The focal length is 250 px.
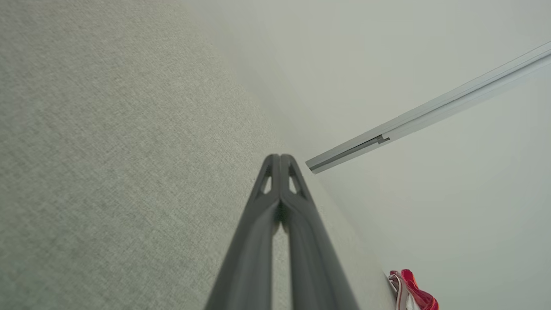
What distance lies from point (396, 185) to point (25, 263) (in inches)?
33.50

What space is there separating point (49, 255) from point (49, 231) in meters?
0.012

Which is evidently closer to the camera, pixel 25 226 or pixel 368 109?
pixel 25 226

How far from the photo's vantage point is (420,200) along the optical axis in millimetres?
797

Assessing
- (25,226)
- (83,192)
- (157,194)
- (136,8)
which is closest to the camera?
(25,226)

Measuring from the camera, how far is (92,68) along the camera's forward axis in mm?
187

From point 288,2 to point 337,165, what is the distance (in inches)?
19.67

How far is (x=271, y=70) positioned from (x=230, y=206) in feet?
1.778

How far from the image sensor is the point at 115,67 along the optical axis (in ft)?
0.674

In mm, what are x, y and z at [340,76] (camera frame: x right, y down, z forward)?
(179, -218, 659)

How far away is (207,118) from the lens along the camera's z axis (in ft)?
0.901

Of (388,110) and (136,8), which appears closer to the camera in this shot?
(136,8)

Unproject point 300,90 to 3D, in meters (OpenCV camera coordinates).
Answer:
(0.074, -0.188, 0.703)

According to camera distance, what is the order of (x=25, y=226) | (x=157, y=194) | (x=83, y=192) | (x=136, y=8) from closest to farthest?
(x=25, y=226), (x=83, y=192), (x=157, y=194), (x=136, y=8)

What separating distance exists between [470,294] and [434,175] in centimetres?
60.2

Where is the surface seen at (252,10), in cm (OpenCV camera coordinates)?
(-6.1, -38.2, 63.1)

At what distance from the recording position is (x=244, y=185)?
272mm

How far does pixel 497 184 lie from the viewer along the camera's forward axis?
713 mm

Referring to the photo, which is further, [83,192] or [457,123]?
[457,123]

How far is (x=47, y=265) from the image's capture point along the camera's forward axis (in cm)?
12.3

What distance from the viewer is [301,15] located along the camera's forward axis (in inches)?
24.03

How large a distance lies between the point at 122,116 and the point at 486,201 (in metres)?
0.986

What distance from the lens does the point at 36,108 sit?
14.7cm
